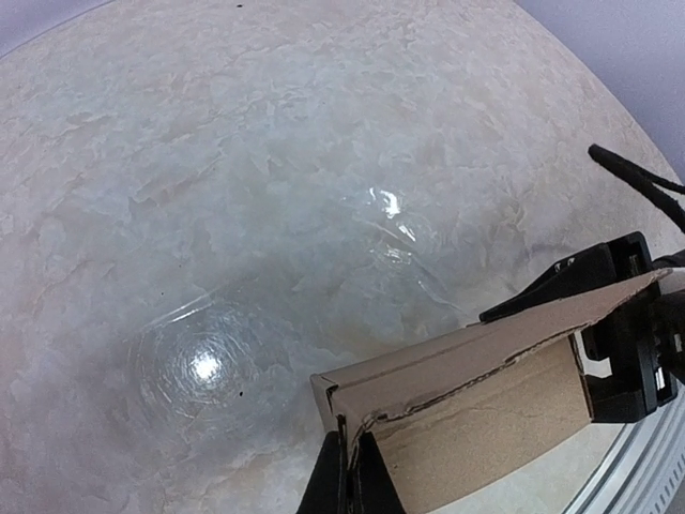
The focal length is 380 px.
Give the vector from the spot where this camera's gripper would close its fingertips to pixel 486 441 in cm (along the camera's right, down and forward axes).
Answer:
(5.3, 1.9, 3.1)

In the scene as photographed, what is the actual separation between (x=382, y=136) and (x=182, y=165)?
166 mm

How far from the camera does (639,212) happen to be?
1.163 feet

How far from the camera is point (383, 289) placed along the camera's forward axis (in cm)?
25.8

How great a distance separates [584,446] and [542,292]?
0.593 feet

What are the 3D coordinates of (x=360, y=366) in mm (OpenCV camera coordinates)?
(10, 68, 230)

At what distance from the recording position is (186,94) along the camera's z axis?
0.29 metres

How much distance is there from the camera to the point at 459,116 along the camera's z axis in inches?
13.42

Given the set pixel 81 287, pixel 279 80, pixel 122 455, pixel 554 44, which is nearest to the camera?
pixel 122 455

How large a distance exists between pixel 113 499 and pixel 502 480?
25.9 cm

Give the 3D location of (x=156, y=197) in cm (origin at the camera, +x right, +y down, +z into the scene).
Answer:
(-13.7, -4.4, 25.2)

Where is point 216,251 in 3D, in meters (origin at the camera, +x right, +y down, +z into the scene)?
(-0.086, -0.005, 0.246)

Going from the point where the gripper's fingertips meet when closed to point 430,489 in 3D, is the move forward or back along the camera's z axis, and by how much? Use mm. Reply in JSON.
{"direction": "forward", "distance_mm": 24}

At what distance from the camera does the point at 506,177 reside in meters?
0.32

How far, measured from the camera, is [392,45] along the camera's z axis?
367 millimetres

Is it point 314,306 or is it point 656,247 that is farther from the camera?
point 656,247

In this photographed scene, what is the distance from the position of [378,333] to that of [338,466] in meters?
0.17

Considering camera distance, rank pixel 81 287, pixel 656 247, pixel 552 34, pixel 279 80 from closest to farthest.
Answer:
pixel 81 287 < pixel 279 80 < pixel 656 247 < pixel 552 34

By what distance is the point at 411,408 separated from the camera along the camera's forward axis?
0.297 feet

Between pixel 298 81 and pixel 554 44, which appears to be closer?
pixel 298 81

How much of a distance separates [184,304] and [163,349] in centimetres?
3.3

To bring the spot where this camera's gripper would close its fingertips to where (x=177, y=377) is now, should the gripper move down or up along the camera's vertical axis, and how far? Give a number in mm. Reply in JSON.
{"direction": "down", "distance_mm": 23}

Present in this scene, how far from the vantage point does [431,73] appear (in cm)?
35.9

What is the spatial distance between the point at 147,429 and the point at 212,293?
0.322 ft

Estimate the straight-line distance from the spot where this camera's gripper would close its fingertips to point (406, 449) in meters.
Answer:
0.04

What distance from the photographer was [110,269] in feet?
0.74

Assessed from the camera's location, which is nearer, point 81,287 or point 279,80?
point 81,287
